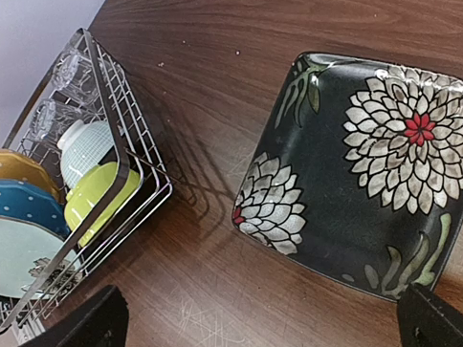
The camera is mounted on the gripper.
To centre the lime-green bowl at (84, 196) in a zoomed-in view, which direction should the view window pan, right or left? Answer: Left.
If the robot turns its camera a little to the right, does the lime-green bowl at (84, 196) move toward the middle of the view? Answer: No.
